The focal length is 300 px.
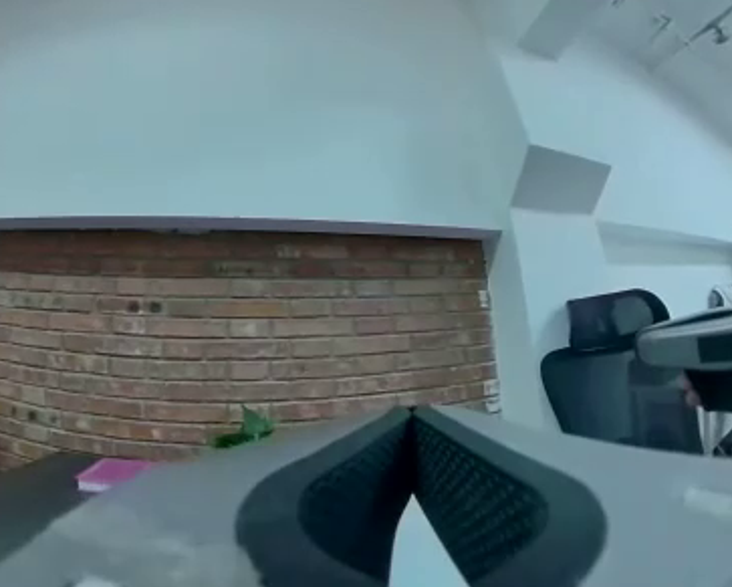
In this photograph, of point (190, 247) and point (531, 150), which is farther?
point (190, 247)

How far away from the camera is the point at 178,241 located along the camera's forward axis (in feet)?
2.846

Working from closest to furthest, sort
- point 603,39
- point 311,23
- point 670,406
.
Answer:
point 670,406 < point 311,23 < point 603,39

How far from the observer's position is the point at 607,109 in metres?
1.158

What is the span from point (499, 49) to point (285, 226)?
0.980 meters

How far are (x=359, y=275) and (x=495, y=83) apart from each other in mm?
825

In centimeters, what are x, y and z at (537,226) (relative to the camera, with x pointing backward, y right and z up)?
(-88.0, 55.9, 20.9)

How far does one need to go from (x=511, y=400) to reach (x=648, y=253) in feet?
4.021

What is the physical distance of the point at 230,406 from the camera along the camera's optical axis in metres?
0.828

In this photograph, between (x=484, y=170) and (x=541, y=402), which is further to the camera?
(x=484, y=170)

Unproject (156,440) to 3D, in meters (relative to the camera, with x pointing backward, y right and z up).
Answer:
(-0.770, -0.600, -0.431)

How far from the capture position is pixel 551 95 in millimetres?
810

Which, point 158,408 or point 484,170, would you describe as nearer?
point 158,408

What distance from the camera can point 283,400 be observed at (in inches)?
33.70

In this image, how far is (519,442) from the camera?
79 millimetres

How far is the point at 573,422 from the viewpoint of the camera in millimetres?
693

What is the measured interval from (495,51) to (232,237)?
110.6cm

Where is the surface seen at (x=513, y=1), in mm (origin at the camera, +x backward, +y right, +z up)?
(-794, 565, 1163)

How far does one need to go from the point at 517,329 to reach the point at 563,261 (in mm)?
283

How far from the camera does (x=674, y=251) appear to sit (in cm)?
126.4

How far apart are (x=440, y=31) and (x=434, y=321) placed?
1.289 metres

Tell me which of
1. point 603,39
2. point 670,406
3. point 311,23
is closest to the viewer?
point 670,406

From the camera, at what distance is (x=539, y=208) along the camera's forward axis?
896 millimetres
